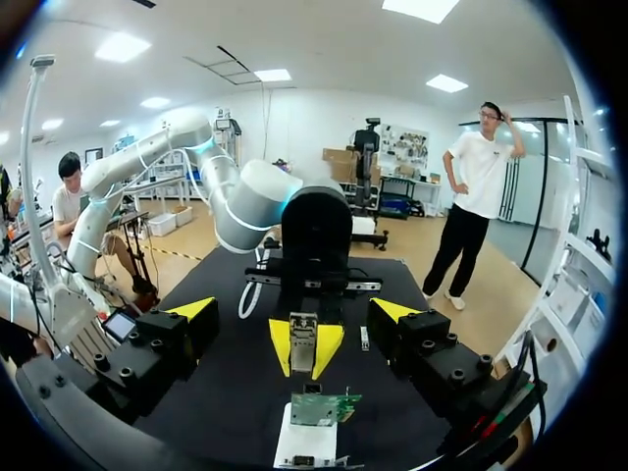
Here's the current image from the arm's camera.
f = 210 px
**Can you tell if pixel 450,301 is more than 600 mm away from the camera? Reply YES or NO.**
YES.

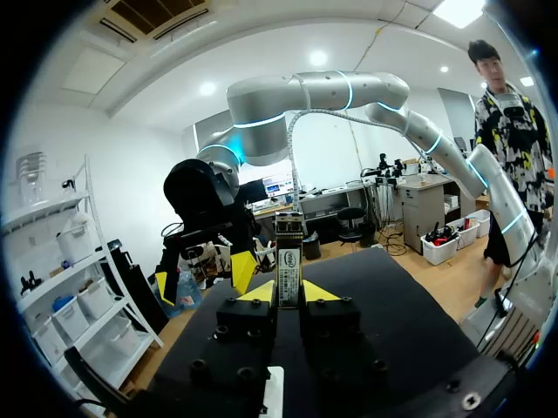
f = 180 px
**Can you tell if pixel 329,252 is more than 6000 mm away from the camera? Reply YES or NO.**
NO.

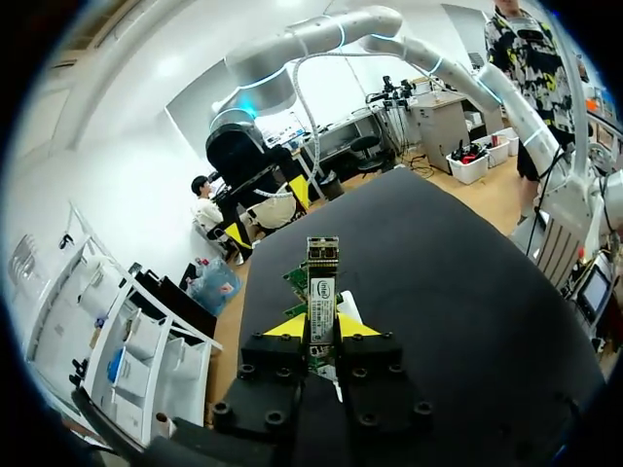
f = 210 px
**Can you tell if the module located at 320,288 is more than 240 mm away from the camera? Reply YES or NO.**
NO.

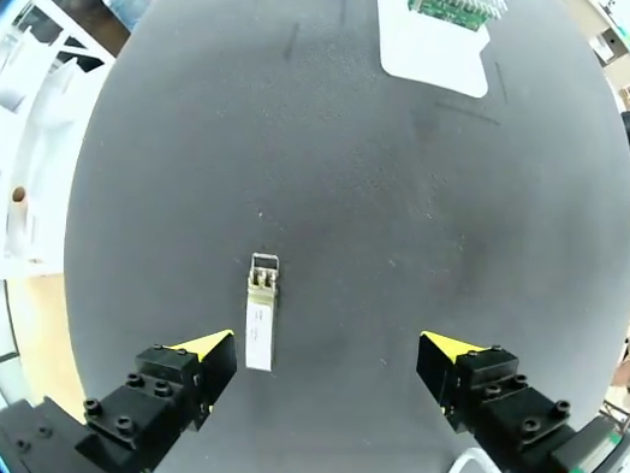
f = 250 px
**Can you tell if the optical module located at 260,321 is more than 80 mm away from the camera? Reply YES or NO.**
YES.

